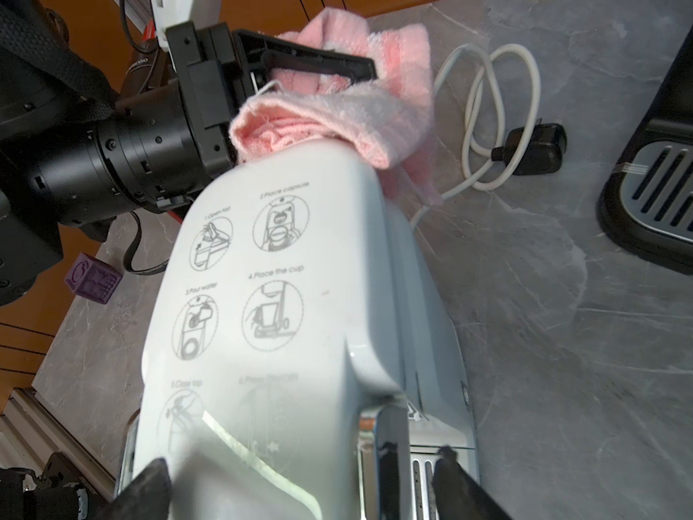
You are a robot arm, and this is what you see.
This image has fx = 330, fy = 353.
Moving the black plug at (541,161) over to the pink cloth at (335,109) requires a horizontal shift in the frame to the left.
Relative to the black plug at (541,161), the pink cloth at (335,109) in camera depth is closer.
